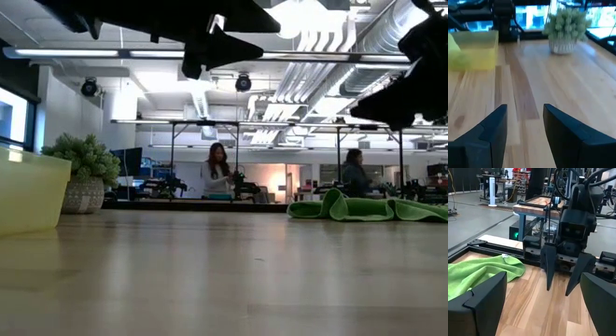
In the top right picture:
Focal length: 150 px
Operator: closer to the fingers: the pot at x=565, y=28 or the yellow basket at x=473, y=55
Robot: Nearer: the yellow basket
